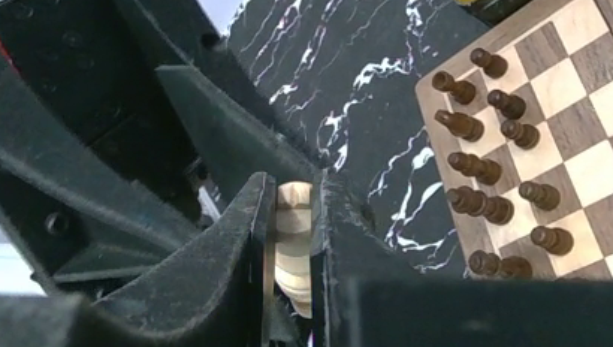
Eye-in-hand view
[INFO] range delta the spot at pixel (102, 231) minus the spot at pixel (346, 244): 9.4 cm
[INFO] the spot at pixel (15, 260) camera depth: 51.1 cm
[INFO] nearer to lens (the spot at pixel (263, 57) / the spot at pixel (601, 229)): The spot at pixel (601, 229)
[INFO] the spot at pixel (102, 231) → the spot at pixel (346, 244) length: 11.4 cm
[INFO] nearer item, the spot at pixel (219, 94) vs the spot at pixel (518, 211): The spot at pixel (219, 94)
